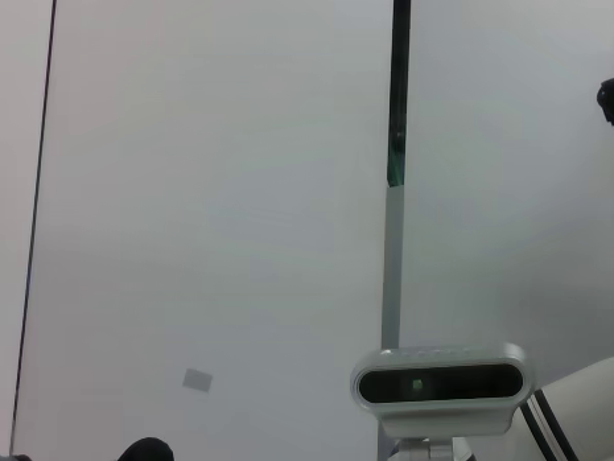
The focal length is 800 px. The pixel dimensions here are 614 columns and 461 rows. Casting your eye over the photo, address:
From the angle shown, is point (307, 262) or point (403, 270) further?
point (403, 270)

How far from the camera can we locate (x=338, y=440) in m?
0.904

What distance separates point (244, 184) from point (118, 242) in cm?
16.1

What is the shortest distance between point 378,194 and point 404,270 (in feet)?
2.033

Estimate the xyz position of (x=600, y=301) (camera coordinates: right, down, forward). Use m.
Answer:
(0.546, 0.133, 1.490)

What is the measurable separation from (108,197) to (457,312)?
0.786 m

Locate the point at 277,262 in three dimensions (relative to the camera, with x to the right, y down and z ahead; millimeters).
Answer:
(-34, 37, 933)

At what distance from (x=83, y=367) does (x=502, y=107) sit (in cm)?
99.8

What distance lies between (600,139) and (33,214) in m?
1.082

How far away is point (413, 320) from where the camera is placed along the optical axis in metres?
1.519

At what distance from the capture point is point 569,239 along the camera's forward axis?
151.6cm

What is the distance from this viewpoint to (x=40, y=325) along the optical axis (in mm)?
921

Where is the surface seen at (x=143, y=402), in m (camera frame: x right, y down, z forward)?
(-0.186, 0.195, 0.912)

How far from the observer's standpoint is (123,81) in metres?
0.961

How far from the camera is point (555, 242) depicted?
151.7 cm

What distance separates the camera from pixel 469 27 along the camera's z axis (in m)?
1.624

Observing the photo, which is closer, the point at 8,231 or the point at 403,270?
the point at 8,231

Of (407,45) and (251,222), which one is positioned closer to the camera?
(251,222)

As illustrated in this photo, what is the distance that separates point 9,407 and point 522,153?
3.435 feet

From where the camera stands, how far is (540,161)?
1549mm

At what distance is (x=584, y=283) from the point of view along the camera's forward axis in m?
1.498
